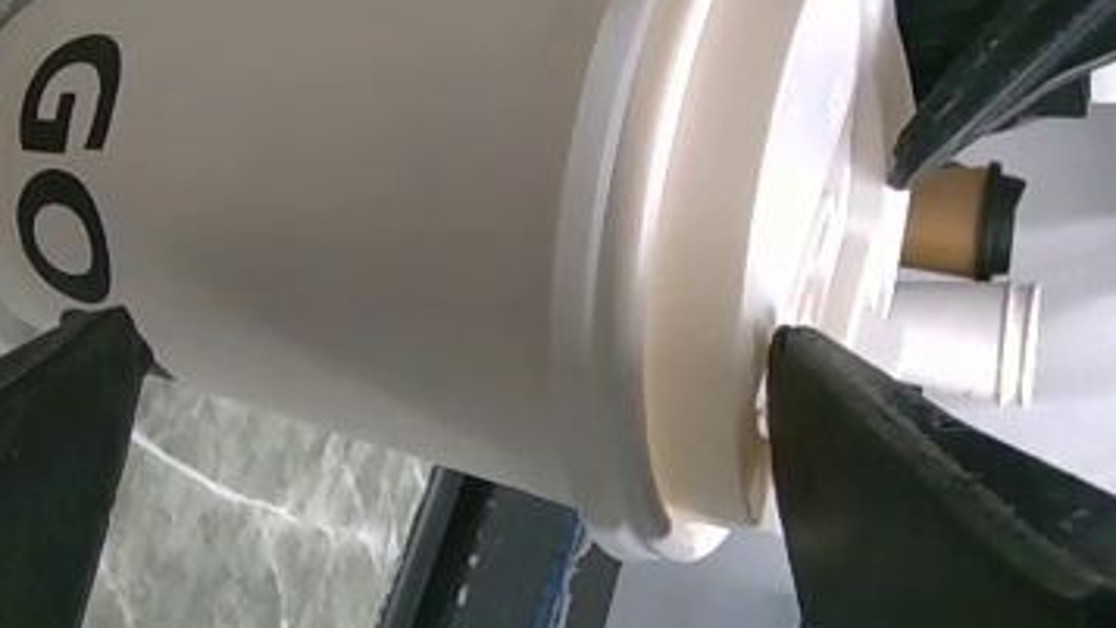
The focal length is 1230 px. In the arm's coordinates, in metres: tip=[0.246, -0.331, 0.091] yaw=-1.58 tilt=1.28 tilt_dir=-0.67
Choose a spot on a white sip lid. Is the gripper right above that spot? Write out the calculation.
White sip lid: pixel (729, 210)
Going straight down, the gripper lands at: (229, 328)
Offset right in the image ≈ -0.010 m (measured in the arm's xy plane; from this camera angle, the point appears right of the landing spot)
Offset up in the image ≈ 0.018 m
Image right, in the arm's axes = (cos(yaw), sin(yaw)) = (cos(-1.58), sin(-1.58)) = (-0.009, -1.000)
Image up, in the arm's axes = (-sin(yaw), cos(yaw)) = (1.000, -0.009)
Move = offset right × image right + offset up × image up = -0.010 × (-0.009, -1.000) + 0.018 × (1.000, -0.009) = (0.018, 0.010) m
New position = tip + move = (0.246, -0.331) + (0.018, 0.010) = (0.264, -0.321) m
Distance to move = √(0.018² + 0.010²) = 0.021 m
Lined up (within 0.02 m)? 0.021 ≥ 0.02, so no
